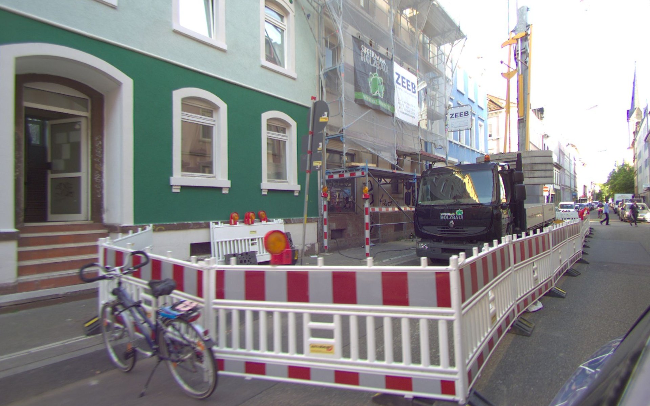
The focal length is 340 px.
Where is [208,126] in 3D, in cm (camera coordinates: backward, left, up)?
(-843, 282, 175)

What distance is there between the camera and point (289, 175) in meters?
9.73

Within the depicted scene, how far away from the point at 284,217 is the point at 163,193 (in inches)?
130

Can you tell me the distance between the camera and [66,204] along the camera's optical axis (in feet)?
25.5

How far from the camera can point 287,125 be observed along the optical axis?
974 cm

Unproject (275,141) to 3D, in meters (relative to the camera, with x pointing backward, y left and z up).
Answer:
(-11.17, 1.52, 1.83)

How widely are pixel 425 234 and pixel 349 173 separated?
8.63 feet

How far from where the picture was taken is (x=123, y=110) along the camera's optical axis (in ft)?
20.6

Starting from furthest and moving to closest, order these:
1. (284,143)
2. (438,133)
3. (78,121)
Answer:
(438,133), (284,143), (78,121)

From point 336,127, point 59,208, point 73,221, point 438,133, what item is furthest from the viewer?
point 438,133

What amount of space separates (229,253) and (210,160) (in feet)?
7.26

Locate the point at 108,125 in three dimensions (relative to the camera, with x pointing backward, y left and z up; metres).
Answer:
(-6.80, 4.29, 1.44)

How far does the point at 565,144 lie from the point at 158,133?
79.1 m

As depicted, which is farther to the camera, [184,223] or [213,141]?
[213,141]

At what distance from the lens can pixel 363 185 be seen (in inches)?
500

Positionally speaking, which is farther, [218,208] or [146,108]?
[218,208]

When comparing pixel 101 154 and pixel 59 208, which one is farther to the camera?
pixel 59 208

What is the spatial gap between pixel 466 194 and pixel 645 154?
8439 centimetres

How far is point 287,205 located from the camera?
9393 mm

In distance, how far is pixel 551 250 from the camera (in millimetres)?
5596

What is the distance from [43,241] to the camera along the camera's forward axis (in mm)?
5857

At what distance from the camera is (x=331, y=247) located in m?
10.6

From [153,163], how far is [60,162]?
2818mm
